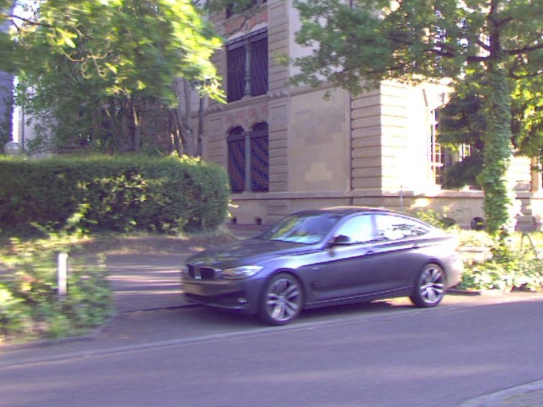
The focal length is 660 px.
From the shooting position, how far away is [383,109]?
27594 mm

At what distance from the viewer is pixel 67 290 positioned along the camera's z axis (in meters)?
7.99

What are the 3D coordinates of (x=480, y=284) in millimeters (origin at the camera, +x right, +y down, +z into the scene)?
(3657, 1358, 11934)

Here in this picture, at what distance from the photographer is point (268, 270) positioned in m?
8.63

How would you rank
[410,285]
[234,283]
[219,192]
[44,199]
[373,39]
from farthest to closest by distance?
[219,192], [44,199], [373,39], [410,285], [234,283]

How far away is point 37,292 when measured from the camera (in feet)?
26.5

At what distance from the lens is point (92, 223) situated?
17.7m

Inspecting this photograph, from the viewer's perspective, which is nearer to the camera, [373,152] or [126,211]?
[126,211]

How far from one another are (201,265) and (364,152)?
19810mm

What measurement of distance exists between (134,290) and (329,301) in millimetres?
3054

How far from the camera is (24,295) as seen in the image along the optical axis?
823 centimetres

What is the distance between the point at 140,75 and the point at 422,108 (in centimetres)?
2150

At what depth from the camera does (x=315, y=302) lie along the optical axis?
9.99 meters

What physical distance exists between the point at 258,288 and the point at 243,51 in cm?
2819

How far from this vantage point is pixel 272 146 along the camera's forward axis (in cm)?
3289

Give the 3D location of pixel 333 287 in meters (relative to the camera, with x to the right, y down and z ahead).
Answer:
(0.86, 1.14, 9.43)

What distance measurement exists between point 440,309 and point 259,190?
2450cm

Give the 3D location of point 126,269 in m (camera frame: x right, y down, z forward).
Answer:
(-2.96, 1.28, 13.24)

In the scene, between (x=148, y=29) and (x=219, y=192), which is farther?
(x=219, y=192)

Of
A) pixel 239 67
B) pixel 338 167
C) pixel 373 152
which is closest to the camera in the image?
pixel 373 152

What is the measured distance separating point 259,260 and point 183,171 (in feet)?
36.7

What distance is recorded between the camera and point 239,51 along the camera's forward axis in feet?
117

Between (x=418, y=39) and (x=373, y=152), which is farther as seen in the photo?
(x=373, y=152)
